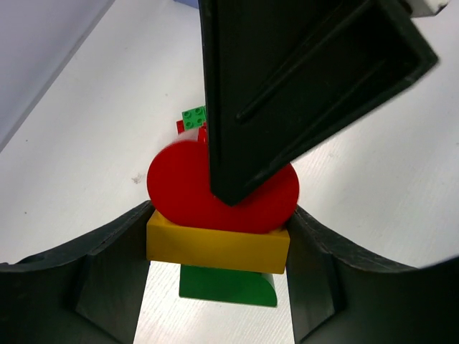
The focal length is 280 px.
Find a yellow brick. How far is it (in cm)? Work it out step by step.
Location: (173, 243)
Edges: (147, 234), (286, 255)
Size in the image = √((286 − 147)² + (255 − 234)²) = 141 px
True size ≈ 6.0 cm
Depth = focal length × true size ÷ size in the image = 280 × 6.0 ÷ 141 = 11.9 cm
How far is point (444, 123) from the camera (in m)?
0.345
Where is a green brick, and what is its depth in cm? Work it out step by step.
Location: (203, 283)
Edges: (180, 281), (275, 290)
Size in the image = √((275 − 180)² + (290 − 281)²) = 95 px
True size ≈ 4.4 cm
Depth = focal length × true size ÷ size in the image = 280 × 4.4 ÷ 95 = 13.0 cm
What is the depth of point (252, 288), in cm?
12.7
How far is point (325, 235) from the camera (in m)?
0.097
